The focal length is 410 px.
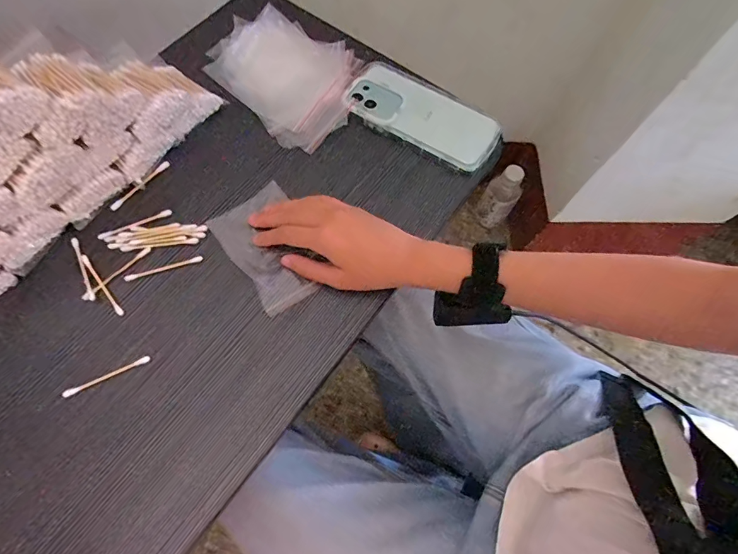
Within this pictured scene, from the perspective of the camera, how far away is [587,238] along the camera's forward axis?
32.50 inches

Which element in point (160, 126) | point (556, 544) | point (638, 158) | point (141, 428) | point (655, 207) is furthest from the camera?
point (655, 207)

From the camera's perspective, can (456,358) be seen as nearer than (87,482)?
No

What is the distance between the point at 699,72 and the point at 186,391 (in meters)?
0.662

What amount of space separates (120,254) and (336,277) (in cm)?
20.2

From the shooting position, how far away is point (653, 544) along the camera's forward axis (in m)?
0.288

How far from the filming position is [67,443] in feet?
1.119

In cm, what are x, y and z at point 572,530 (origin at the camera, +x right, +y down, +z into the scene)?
(15.7, 19.7, 31.6)

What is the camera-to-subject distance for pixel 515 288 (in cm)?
33.9

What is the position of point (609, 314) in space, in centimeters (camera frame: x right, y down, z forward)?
(18.9, 2.9, 32.0)

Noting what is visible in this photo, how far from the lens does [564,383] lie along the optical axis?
42.9 cm

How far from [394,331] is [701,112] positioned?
1.600ft

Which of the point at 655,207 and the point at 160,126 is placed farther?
the point at 655,207

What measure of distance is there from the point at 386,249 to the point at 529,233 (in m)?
0.612

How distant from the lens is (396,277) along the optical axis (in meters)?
0.352

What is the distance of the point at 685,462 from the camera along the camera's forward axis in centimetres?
32.4

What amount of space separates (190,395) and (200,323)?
0.214 ft

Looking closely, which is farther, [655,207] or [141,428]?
[655,207]

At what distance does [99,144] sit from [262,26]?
212 mm

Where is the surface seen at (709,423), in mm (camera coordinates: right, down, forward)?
(325, 139, 389)

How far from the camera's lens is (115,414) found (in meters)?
0.354

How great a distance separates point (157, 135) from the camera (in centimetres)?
39.6

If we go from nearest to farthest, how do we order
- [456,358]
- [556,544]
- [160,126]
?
[556,544], [160,126], [456,358]
